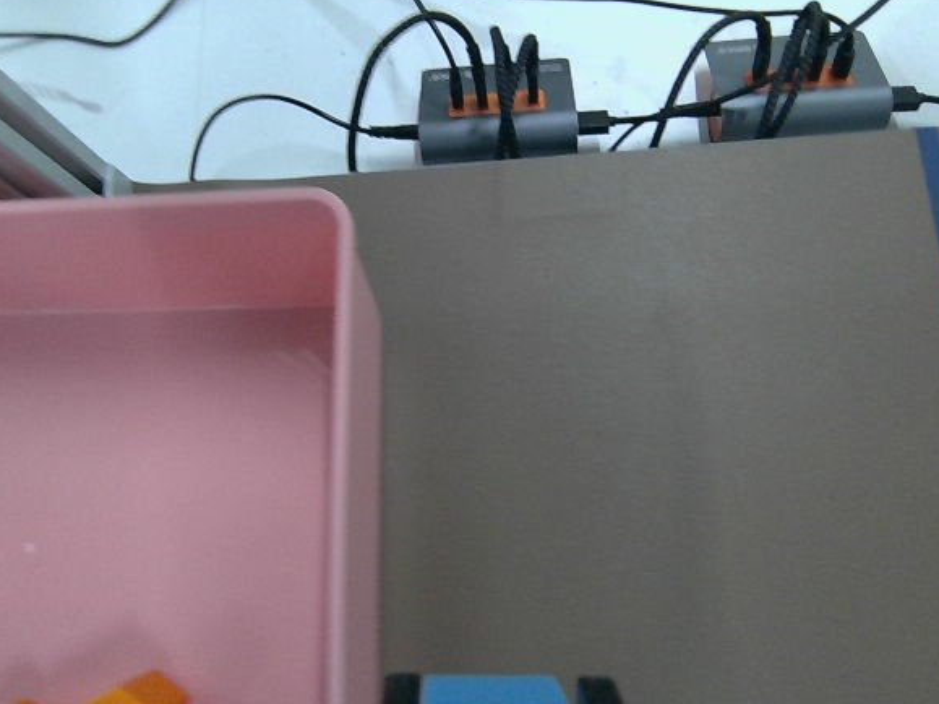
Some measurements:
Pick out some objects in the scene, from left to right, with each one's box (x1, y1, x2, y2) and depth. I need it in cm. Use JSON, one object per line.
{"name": "black cable", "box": [188, 94, 417, 182], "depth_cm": 45.7}
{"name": "black cable", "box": [347, 11, 487, 172], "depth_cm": 40.4}
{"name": "orange object", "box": [448, 89, 547, 117], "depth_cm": 45.1}
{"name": "black cable", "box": [490, 26, 521, 159], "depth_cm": 37.9}
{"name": "black cable", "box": [577, 110, 613, 136], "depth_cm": 44.3}
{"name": "black cable", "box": [650, 11, 772, 148], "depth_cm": 40.3}
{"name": "black cable", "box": [754, 2, 822, 138], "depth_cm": 39.4}
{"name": "black cable", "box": [808, 5, 830, 83], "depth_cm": 40.1}
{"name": "black cable", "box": [830, 31, 856, 79], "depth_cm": 41.6}

